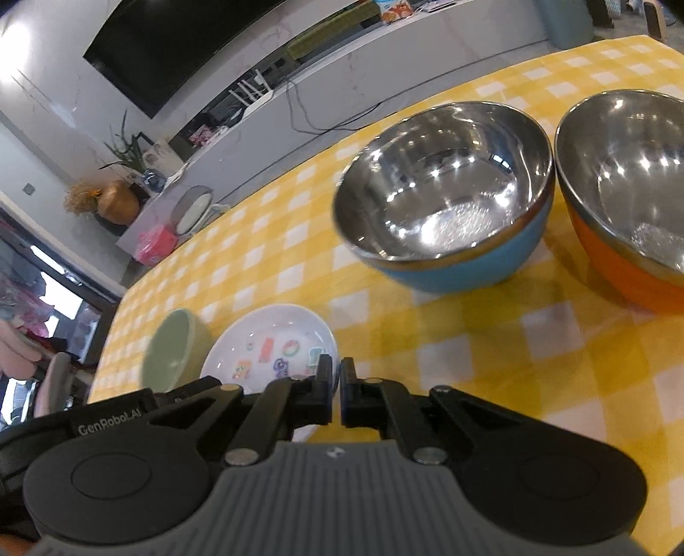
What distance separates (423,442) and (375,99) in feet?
5.050

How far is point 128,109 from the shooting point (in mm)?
1415

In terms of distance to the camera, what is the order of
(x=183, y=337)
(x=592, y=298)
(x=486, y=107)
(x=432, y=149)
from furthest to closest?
(x=183, y=337) → (x=432, y=149) → (x=486, y=107) → (x=592, y=298)

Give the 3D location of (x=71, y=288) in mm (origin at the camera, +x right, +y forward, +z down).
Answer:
(-2122, 1897, -1)

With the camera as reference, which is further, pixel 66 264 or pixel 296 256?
pixel 66 264

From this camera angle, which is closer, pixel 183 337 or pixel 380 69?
pixel 183 337

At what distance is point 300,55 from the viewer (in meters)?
1.315

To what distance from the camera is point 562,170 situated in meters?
0.103

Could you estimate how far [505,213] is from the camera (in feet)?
0.493

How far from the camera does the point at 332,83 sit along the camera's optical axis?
4.036 ft

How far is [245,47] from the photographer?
1.252 meters

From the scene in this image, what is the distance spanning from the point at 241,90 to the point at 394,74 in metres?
0.803

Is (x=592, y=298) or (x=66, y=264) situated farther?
(x=66, y=264)

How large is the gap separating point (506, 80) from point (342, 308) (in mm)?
308

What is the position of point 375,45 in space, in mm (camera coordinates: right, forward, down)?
(163, 1075, -1041)

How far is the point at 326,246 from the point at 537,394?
0.667 ft

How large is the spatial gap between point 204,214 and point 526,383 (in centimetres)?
142.3

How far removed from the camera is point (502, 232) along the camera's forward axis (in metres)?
0.110

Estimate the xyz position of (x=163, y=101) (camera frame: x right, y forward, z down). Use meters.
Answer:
(-0.970, 1.371, -1.047)

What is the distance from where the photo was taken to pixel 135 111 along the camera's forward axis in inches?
56.80

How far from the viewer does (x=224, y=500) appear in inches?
1.70

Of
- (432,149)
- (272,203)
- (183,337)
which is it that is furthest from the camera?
(272,203)

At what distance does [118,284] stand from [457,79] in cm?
268.2
